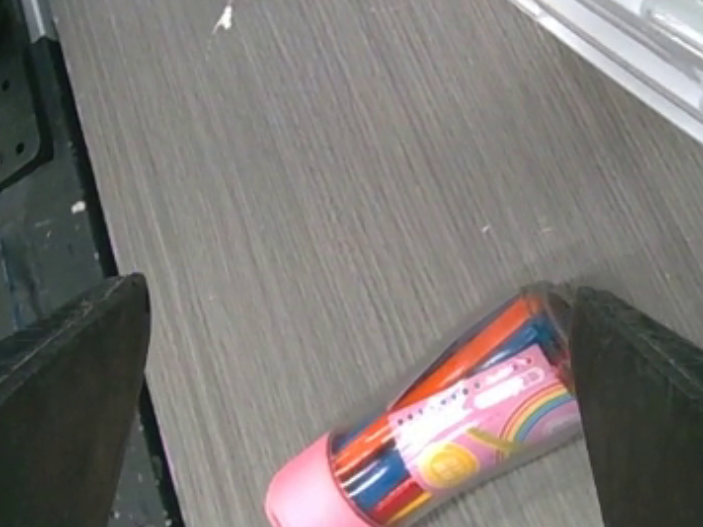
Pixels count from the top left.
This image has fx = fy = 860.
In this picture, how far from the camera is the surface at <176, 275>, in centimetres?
39.2 centimetres.
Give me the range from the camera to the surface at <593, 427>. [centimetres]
13.4 centimetres.
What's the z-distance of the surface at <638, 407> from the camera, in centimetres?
11.2 centimetres.
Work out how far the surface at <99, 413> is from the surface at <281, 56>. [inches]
10.7 inches.
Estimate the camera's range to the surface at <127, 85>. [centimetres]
42.1 centimetres.
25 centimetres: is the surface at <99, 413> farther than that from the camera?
No.
